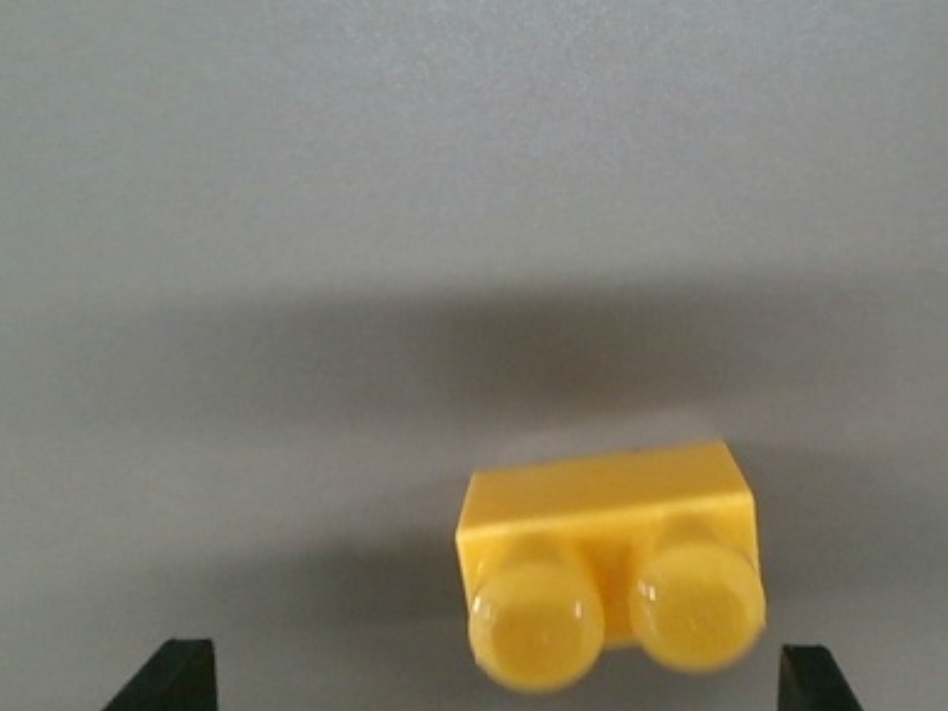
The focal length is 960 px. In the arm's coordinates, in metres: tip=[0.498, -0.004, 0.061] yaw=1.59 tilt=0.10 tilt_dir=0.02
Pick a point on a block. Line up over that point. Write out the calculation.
Block: pixel (589, 554)
Where the gripper would land: (508, 602)
Gap right in the image ≈ 0.016 m
Gap up in the image ≈ 0.003 m
Image right, in the arm's axes = (cos(yaw), sin(yaw)) = (cos(1.59), sin(1.59)) = (-0.019, 1.000)
Image up, in the arm's axes = (-sin(yaw), cos(yaw)) = (-1.000, -0.019)
Move = gap right * image right + gap up * image up = 0.016 * (-0.019, 1.000) + 0.003 * (-1.000, -0.019) = (-0.003, 0.016) m
Target = tip + move = (0.498, -0.004) + (-0.003, 0.016) = (0.495, 0.012) m
Length of the move = sqrt((-0.003)^2 + 0.016^2) = 0.016 m
Lined up already (within 0.02 m)? 0.016 < 0.02, so yes
